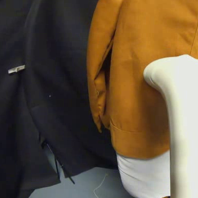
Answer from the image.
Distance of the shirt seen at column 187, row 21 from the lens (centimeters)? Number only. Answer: 21.4
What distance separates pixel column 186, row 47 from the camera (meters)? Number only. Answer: 0.227
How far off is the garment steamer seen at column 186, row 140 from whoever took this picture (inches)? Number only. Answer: 4.2
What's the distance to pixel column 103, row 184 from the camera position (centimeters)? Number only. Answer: 119.7
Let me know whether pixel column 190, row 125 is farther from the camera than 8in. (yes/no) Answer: No
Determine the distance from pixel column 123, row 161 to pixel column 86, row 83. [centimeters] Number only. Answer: 55.2
